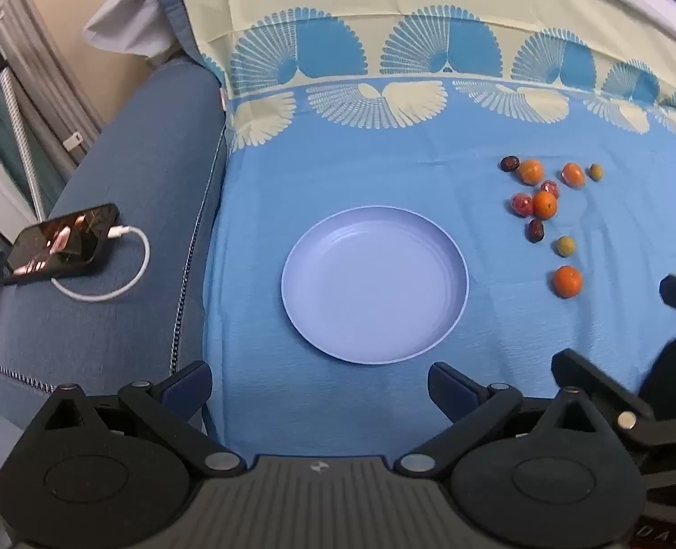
Q: If I drew a straight line from the blue patterned cloth near (377,164) to point (468,422), how long would it be in cm? Answer in a sentence.
A: The distance separating the blue patterned cloth near (377,164) and point (468,422) is roughly 45.7 cm.
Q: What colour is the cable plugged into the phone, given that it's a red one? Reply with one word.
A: White
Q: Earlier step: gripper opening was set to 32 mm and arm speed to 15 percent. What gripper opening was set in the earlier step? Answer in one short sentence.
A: The gripper opening was set to 32 mm.
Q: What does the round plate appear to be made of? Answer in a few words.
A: Smooth, hard plastic
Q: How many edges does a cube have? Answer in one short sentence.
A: A cube has twelve edges.
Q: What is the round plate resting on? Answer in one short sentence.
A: The plate is resting on a blue cloth.
